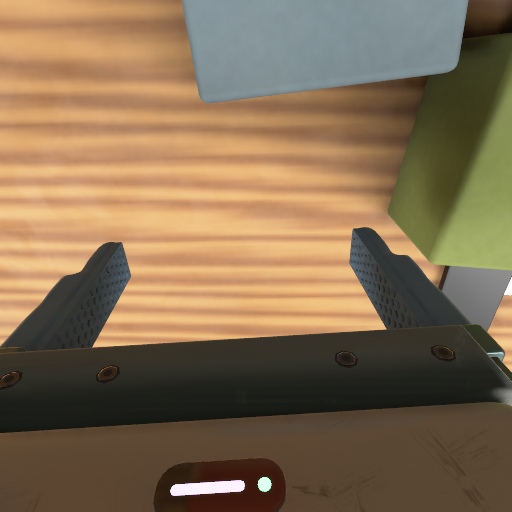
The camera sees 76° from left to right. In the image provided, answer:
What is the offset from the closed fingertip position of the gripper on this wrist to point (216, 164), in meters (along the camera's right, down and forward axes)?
(-0.019, -0.062, 0.067)

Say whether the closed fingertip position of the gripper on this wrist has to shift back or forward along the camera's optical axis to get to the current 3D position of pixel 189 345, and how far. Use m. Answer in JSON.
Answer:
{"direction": "back", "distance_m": 0.088}

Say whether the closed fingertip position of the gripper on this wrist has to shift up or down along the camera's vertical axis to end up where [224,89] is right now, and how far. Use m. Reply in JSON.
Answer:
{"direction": "up", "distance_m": 0.069}

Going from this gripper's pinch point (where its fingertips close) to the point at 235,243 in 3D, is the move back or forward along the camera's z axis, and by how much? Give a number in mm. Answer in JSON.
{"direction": "forward", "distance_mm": 98}

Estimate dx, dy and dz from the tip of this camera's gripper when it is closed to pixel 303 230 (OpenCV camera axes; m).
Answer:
(0.045, -0.018, 0.092)

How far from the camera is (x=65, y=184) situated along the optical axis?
239mm

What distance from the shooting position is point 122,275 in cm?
15.6

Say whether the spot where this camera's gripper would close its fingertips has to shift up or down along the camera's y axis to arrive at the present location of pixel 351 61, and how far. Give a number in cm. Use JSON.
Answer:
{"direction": "up", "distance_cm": 7.8}

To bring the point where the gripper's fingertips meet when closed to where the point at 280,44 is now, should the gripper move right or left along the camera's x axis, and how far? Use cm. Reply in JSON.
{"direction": "right", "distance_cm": 1.8}

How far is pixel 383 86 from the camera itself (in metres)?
0.206

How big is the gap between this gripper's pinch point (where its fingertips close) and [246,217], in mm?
91

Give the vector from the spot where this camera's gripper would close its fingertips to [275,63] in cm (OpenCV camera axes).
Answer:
(1.6, -7.7, -2.9)

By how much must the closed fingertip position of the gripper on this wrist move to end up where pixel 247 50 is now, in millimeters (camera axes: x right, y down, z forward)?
(5, -81, -31)

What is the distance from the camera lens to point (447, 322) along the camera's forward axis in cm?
9.6

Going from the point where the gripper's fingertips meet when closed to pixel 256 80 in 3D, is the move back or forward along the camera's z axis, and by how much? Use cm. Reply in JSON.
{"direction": "back", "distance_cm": 2.5}

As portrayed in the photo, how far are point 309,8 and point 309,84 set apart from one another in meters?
0.026

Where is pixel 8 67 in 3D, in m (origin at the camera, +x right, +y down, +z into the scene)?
(-0.152, -0.116, 0.202)

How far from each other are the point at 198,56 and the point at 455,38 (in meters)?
0.103

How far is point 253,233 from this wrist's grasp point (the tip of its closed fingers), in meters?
0.095
